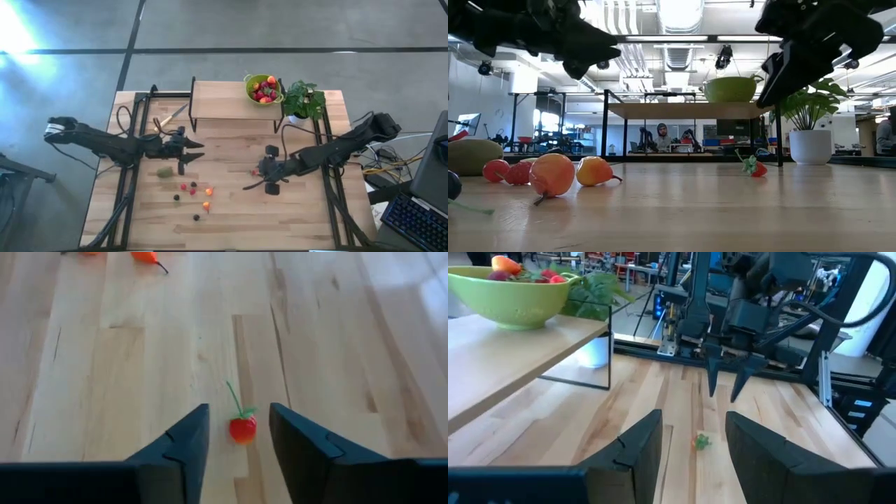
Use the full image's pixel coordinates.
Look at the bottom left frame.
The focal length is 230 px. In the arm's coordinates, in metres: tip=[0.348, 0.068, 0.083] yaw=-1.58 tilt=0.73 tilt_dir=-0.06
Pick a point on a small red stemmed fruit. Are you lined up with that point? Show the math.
Small red stemmed fruit: pixel (242, 429)
Where the gripper would land, going straight down: (230, 436)
Error right in the picture: about 0.009 m
Error up in the picture: about 0.005 m
Picture right, in the arm's axes = (cos(yaw), sin(yaw)) = (cos(-1.58), sin(-1.58)) = (-0.009, -1.000)
Picture up, in the arm's axes = (-sin(yaw), cos(yaw)) = (1.000, -0.009)
Move = error right * picture right + error up * picture up = 0.009 * (-0.009, -1.000) + 0.005 * (1.000, -0.009) = (0.005, -0.009) m
Target = tip + move = (0.348, 0.068) + (0.005, -0.009) = (0.353, 0.059) m
Distance to move = sqrt(0.005^2 + (-0.009)^2) = 0.010 m
Lined up (within 0.02 m)? 0.010 < 0.02, so yes
